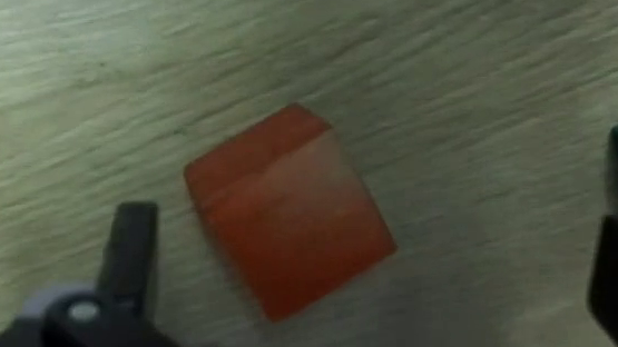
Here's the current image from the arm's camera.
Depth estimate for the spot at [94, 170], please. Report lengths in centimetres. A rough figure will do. 23 centimetres.
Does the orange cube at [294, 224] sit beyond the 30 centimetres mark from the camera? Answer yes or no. No.
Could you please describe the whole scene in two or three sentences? A reddish-orange, block-like object rests on a pale surface with a streaky, wood-like grain. Dark parts, likely the gripper's fingers, show at the left and right edges of the photo. Nothing else is clearly visible on the surface.
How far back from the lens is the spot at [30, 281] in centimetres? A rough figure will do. 23 centimetres.
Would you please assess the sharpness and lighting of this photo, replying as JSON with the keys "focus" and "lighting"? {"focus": "soft and somewhat blurry", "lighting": "dim"}
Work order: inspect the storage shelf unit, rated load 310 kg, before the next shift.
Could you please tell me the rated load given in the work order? 310 kg
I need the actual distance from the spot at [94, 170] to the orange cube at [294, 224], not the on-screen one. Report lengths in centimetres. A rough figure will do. 6 centimetres.
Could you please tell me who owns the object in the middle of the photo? Sorry, the photo can't show that.
